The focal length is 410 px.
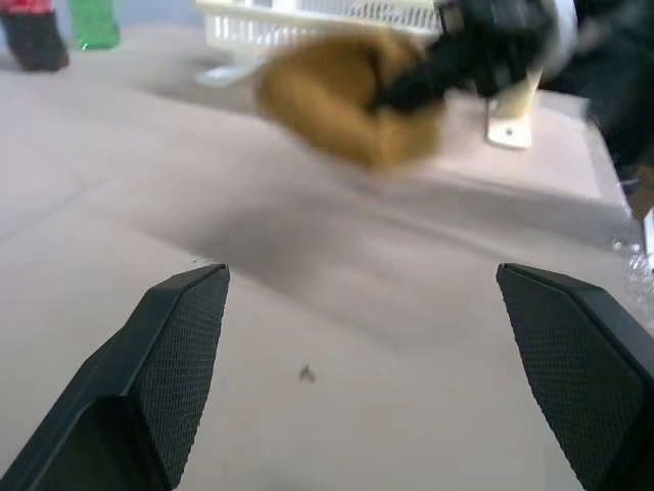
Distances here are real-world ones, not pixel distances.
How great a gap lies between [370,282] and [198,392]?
0.546 ft

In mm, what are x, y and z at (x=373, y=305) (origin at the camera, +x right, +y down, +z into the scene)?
(26, 32, 223)

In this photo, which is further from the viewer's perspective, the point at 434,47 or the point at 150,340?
the point at 434,47

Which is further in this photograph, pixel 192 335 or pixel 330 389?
pixel 330 389

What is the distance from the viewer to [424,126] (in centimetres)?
22.4

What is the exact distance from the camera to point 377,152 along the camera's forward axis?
0.675 feet

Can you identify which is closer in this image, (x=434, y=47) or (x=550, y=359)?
(x=550, y=359)

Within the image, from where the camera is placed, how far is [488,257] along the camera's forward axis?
268 millimetres

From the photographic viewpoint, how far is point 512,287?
9.6 centimetres

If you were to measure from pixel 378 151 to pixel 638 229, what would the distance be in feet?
0.794

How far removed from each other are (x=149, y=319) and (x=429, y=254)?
0.218m

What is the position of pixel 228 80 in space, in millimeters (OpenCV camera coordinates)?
(-125, -213, 511)

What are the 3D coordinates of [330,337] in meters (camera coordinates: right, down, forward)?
(0.002, 0.045, 0.203)

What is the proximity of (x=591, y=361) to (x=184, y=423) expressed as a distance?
2.80 inches

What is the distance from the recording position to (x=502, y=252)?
0.896ft

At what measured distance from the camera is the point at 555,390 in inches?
3.02

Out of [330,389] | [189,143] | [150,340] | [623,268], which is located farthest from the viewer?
[189,143]

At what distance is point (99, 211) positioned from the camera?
0.929 feet

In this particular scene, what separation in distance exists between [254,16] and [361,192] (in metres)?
0.220

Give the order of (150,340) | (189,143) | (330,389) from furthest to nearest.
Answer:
1. (189,143)
2. (330,389)
3. (150,340)

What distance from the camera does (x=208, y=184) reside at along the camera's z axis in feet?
1.041

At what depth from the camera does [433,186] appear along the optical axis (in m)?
0.338

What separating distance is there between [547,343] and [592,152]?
43.0cm
